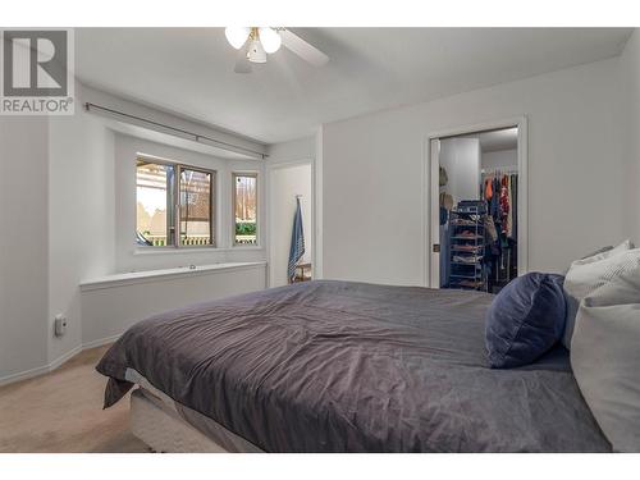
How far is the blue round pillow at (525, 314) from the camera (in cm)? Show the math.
Edges: (526, 273), (525, 365)
Real size ~ 29.3 cm
Size in the image = sqrt((526 - 525)**2 + (365 - 273)**2) = 92 px
Focal length ~ 320 px
Distance = focal length * real size / size in the image = 320 * 29.3 / 92 = 101.9 cm
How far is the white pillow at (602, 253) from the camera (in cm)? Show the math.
Edges: (570, 265), (633, 242)
Real size ~ 27.0 cm
Size in the image = sqrt((633 - 570)**2 + (265 - 242)**2) = 67 px
Distance = focal length * real size / size in the image = 320 * 27.0 / 67 = 129.0 cm
